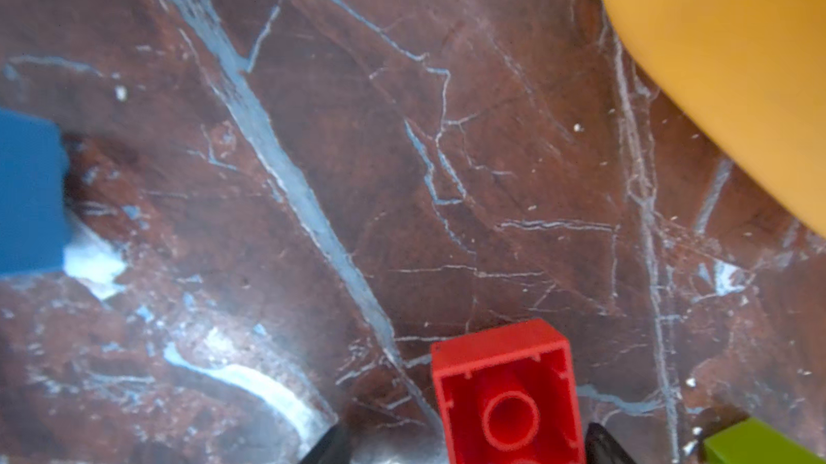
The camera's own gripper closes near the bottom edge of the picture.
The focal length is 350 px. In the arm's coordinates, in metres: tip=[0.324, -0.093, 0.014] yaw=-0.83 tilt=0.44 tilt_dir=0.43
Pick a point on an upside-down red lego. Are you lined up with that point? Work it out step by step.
Upside-down red lego: pixel (512, 454)
Spot straight below the gripper: (462, 448)
Error right in the image: about 0.010 m
Error up in the image: about 0.005 m
Image right, in the arm's axes = (cos(yaw), sin(yaw)) = (cos(-0.83), sin(-0.83)) = (0.675, -0.738)
Image up, in the arm's axes = (-sin(yaw), cos(yaw)) = (0.738, 0.675)
Move = error right * image right + error up * image up = 0.010 * (0.675, -0.738) + 0.005 * (0.738, 0.675) = (0.010, -0.004) m
Target = tip + move = (0.324, -0.093) + (0.010, -0.004) = (0.334, -0.097) m
Distance to move = sqrt(0.010^2 + (-0.004)^2) = 0.011 m
Lined up (within 0.02 m)? 0.011 < 0.02, so yes
